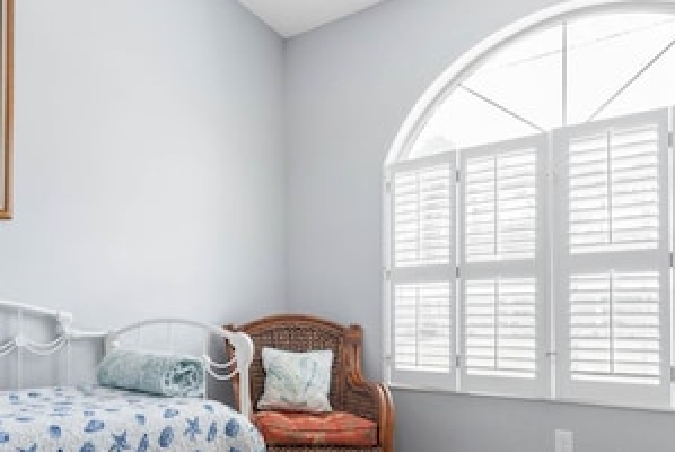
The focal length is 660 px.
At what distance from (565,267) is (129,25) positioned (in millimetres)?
2189

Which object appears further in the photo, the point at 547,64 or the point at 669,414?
the point at 547,64

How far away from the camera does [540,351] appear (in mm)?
2984

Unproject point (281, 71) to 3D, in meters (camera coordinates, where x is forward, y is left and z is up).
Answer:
(3.98, 0.36, 0.88)

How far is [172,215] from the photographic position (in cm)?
319

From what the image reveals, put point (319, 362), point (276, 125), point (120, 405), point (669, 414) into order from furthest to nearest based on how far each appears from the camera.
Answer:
point (276, 125)
point (319, 362)
point (669, 414)
point (120, 405)

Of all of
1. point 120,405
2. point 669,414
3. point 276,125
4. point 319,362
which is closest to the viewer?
point 120,405

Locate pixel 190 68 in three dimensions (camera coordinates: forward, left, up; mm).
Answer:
(3373, 758, 784)

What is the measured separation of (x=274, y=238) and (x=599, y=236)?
5.32ft

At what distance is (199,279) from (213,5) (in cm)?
143

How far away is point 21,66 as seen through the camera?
2.61m

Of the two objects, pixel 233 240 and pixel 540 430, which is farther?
pixel 233 240

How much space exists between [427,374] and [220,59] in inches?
75.8

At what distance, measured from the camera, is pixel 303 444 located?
2805mm

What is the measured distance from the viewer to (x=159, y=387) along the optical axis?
7.31 feet

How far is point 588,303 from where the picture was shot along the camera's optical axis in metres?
2.91

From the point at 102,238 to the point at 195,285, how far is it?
593mm

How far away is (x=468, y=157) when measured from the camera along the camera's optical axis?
3.27 meters

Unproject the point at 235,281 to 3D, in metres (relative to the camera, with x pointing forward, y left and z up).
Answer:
(3.49, 0.55, -0.30)

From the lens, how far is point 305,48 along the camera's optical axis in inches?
154

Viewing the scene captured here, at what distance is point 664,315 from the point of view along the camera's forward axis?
9.05 ft

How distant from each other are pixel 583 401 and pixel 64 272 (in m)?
2.21

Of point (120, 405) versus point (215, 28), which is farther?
point (215, 28)
